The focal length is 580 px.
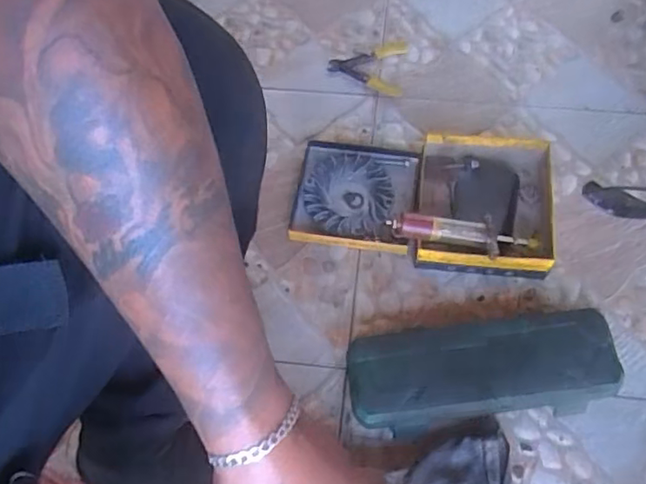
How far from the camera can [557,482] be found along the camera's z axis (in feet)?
1.96

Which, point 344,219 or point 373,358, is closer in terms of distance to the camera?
point 373,358

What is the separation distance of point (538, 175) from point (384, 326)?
0.895 ft

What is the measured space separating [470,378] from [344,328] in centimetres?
16.3

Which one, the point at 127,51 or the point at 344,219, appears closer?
the point at 127,51

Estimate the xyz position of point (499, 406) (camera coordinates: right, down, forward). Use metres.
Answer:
(0.185, 0.172, 0.599)

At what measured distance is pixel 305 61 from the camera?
2.837 feet

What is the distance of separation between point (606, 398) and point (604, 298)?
0.397ft

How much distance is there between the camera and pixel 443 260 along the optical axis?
677 millimetres

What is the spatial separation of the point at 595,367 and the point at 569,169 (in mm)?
286

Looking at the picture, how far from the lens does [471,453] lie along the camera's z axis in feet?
1.94

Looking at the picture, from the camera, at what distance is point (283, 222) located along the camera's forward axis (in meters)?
0.76

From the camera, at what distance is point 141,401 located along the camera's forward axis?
44.7 centimetres

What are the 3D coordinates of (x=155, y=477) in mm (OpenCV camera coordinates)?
(-152, 214, 532)

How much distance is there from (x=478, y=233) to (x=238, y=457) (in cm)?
47.5

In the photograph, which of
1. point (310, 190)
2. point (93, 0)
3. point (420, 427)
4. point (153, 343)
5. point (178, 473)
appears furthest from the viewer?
point (310, 190)

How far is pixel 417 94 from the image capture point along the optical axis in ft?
2.74

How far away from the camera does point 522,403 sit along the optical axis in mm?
600

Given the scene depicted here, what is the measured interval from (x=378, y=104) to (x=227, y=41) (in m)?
0.51

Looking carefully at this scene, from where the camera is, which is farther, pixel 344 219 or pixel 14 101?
pixel 344 219

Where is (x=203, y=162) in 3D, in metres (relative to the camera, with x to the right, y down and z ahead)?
(-0.051, -0.034, 0.252)

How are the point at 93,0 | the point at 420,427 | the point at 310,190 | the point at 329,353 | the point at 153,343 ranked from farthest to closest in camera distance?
the point at 310,190, the point at 329,353, the point at 420,427, the point at 153,343, the point at 93,0

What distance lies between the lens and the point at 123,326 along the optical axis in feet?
1.29
